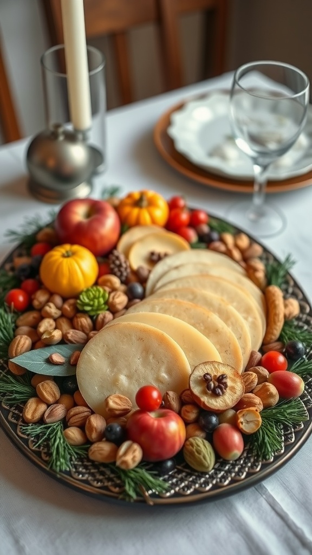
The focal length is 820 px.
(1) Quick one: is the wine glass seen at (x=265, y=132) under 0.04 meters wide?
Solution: No
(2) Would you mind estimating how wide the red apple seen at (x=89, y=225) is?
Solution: 0.065 meters
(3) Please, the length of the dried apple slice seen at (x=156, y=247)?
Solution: 0.058 meters
